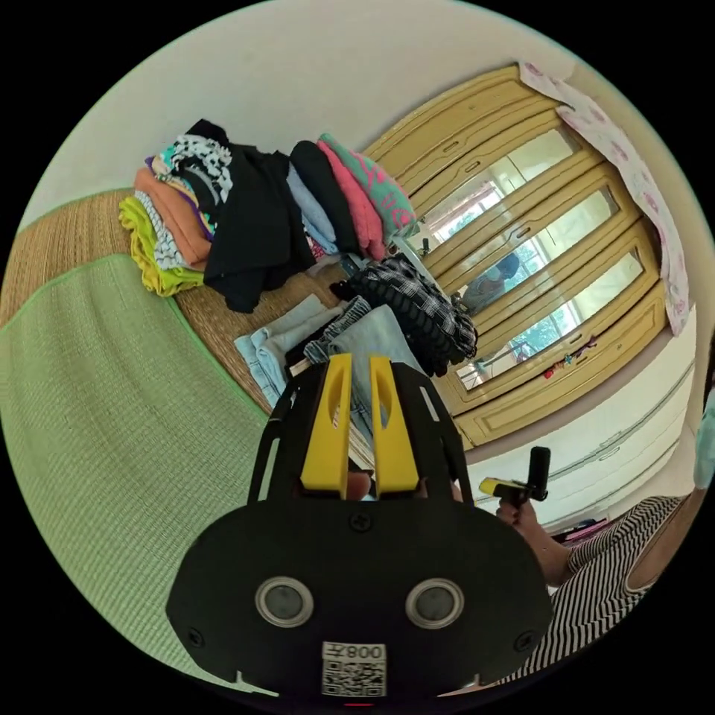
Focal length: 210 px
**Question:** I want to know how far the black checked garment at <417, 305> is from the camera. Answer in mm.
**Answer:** 513

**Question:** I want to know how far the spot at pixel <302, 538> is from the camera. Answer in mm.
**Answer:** 42

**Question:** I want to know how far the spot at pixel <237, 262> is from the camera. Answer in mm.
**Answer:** 219

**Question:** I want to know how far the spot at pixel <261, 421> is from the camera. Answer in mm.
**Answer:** 271

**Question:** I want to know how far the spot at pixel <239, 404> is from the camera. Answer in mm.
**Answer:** 260

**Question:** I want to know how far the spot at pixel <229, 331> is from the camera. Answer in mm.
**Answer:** 304

